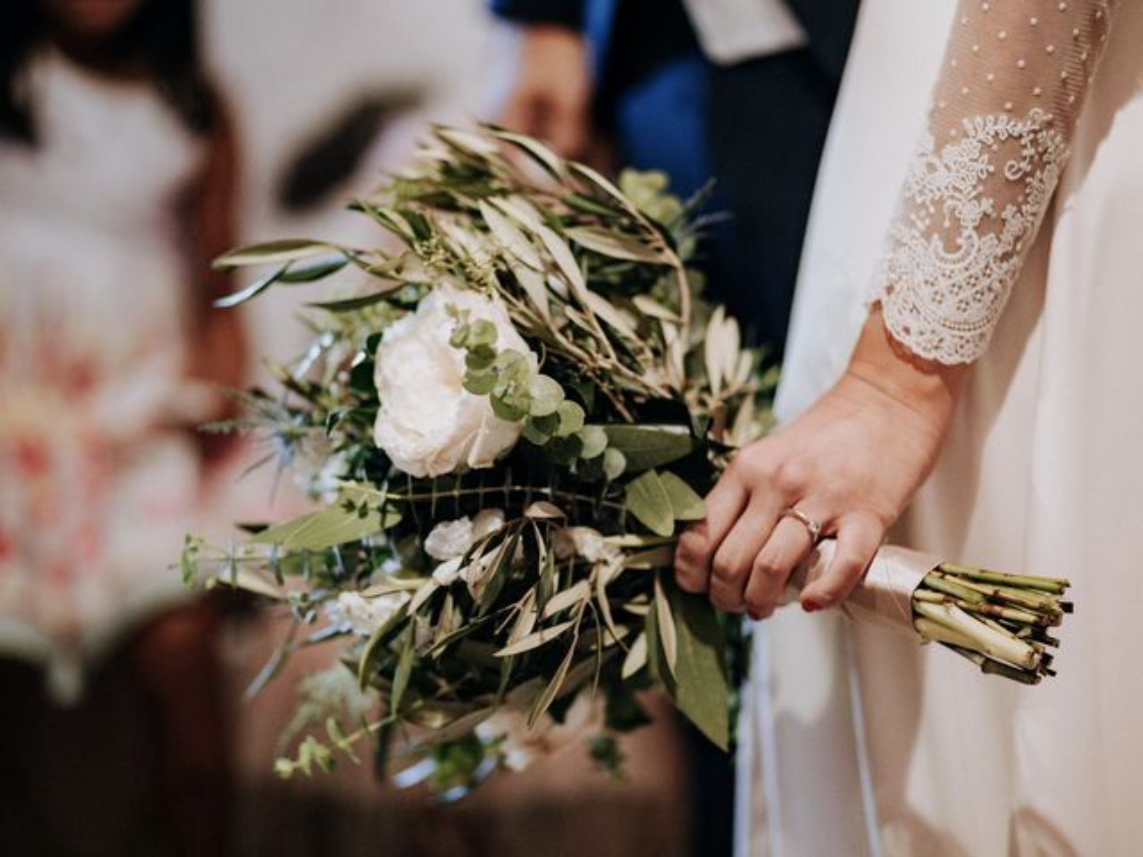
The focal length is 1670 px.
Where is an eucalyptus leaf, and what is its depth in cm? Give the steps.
Location: (700, 665)
Edges: (668, 577), (720, 747)
Size in the image = sqrt((720 - 668)^2 + (747 - 577)^2) = 178 px
Physical size: about 9.2 cm
Distance = focal length * physical size / size in the image = 1670 * 9.2 / 178 = 86.3 cm
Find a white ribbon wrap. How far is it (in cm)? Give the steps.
Location: (876, 584)
Edges: (792, 575), (915, 588)
Size in the image = sqrt((915 - 792)^2 + (588 - 575)^2) = 124 px
Physical size: about 5.9 cm
Distance = focal length * physical size / size in the image = 1670 * 5.9 / 124 = 79.5 cm
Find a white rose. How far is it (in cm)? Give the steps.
Location: (438, 390)
Edges: (433, 475), (447, 286)
Size in the image = sqrt((447 - 433)^2 + (475 - 286)^2) = 190 px
Physical size: about 9.0 cm
Distance = focal length * physical size / size in the image = 1670 * 9.0 / 190 = 79.1 cm
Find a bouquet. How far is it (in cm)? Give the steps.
Location: (525, 477)
Edges: (240, 249), (1033, 677)
Size in the image = sqrt((1033 - 240)^2 + (677 - 249)^2) = 901 px
Physical size: about 46.3 cm
Distance = focal length * physical size / size in the image = 1670 * 46.3 / 901 = 85.8 cm
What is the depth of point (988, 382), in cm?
87.6
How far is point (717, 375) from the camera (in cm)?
91.9
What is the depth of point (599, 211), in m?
0.93
